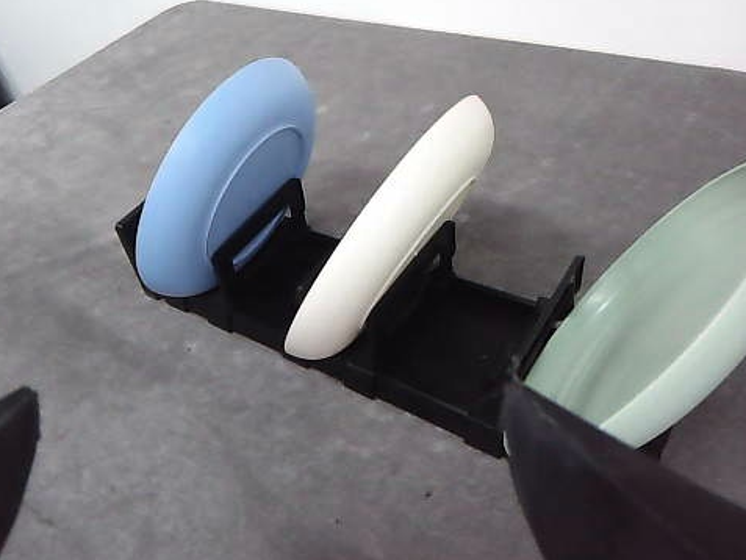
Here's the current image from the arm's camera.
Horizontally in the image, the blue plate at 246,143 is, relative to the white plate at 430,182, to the left.
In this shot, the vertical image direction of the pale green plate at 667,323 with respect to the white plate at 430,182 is down.
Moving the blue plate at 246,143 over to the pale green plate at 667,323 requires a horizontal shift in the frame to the right.
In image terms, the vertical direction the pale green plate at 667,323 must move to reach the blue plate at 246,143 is up.
